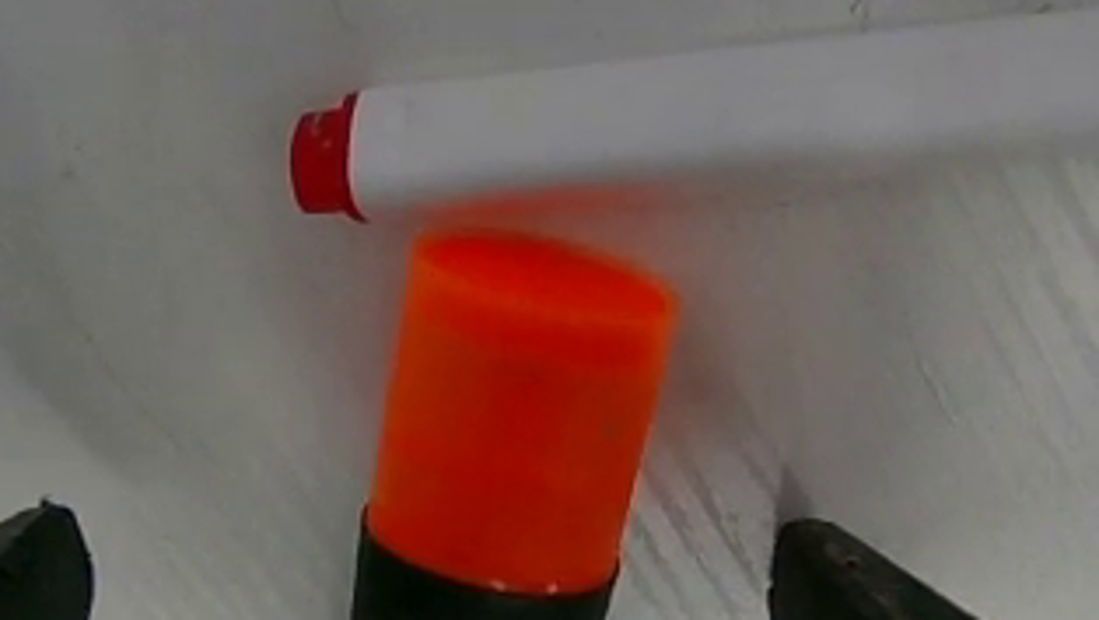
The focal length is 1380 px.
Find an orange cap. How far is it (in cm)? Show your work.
Position in the image: (533, 348)
Endpoints: (484, 587), (552, 243)
Size in pixels = √((552 - 484)² + (587 - 243)²) = 351 px
True size ≈ 3.5 cm
Distance = focal length · true size / size in pixels = 1380 · 3.5 / 351 = 13.8 cm
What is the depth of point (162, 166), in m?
0.142
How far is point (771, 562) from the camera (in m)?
0.149
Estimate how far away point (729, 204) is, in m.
0.133
